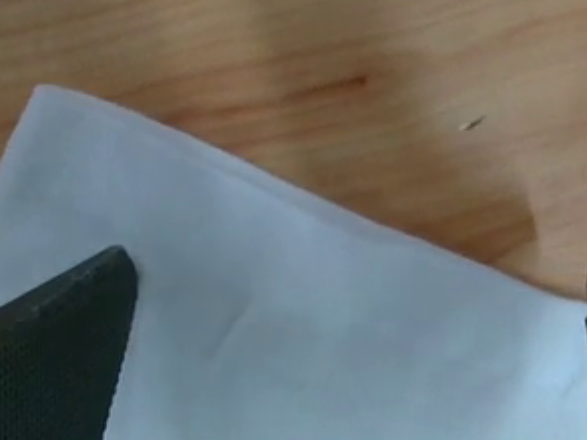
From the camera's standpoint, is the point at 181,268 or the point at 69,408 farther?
the point at 181,268

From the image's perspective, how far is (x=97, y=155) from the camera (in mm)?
153

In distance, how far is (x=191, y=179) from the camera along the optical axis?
155 millimetres

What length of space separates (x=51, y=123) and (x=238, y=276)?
46mm

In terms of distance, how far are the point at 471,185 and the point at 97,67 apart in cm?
7.7

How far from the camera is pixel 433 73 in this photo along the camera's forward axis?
15.4cm

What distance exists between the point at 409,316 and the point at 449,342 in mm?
11

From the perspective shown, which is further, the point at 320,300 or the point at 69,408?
the point at 320,300

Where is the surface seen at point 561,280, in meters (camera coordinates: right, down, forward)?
(0.058, 0.013, 0.166)

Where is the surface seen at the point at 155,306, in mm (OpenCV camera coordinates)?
(-27, 17, 161)

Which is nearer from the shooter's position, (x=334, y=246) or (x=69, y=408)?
(x=69, y=408)

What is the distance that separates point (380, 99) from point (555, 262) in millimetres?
52

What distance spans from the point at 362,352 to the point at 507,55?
0.068m

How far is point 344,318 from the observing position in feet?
0.537

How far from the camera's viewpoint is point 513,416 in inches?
6.73

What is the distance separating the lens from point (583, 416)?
17.2cm

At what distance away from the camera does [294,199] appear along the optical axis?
0.157 metres

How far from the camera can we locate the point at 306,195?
0.517ft

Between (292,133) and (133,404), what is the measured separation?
64mm

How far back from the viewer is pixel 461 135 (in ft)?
0.516

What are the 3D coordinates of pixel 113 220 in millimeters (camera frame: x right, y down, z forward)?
(-35, 0, 156)
